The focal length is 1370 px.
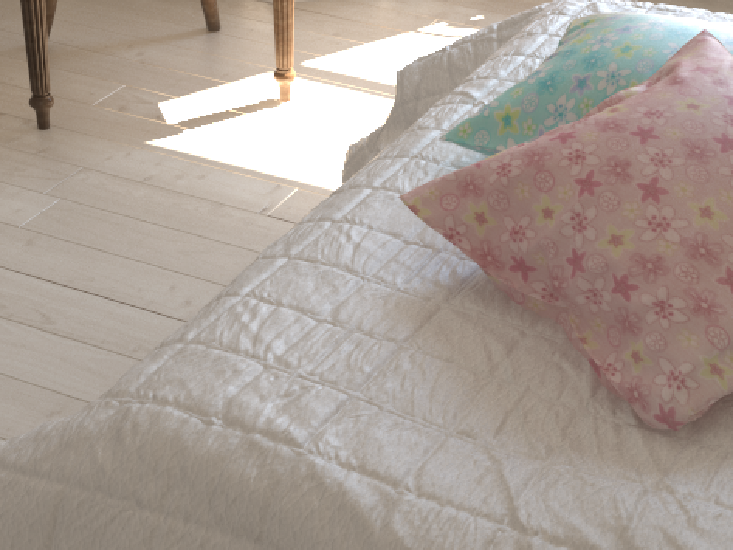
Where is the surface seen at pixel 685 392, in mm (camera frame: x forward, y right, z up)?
(1045, 244, -90)

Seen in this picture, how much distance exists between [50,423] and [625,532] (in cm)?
46

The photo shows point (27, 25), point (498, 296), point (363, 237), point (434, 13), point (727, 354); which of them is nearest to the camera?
point (727, 354)

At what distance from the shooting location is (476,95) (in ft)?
5.27

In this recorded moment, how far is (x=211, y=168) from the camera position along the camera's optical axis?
2502 mm

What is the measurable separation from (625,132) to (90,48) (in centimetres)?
198

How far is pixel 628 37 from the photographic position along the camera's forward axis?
1.43m

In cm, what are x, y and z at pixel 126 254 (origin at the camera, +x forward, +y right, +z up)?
(224, -38, 3)

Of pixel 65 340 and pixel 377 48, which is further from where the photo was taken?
pixel 377 48

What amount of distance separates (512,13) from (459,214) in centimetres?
210

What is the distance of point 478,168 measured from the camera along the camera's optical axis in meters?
1.24

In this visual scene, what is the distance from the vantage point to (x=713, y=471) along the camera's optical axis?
3.32ft

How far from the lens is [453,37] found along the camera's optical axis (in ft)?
10.1

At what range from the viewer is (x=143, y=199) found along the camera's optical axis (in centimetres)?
240

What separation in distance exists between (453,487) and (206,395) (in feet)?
0.69

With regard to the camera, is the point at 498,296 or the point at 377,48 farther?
the point at 377,48

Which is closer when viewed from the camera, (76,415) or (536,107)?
(76,415)

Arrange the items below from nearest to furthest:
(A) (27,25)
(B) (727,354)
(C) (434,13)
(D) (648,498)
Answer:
(D) (648,498) < (B) (727,354) < (A) (27,25) < (C) (434,13)

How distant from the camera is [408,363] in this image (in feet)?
3.70

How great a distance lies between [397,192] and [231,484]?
458mm

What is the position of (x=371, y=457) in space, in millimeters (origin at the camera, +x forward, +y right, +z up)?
(1024, 4, -133)

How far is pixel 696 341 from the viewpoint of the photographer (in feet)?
3.46

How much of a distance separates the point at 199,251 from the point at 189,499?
1245 millimetres
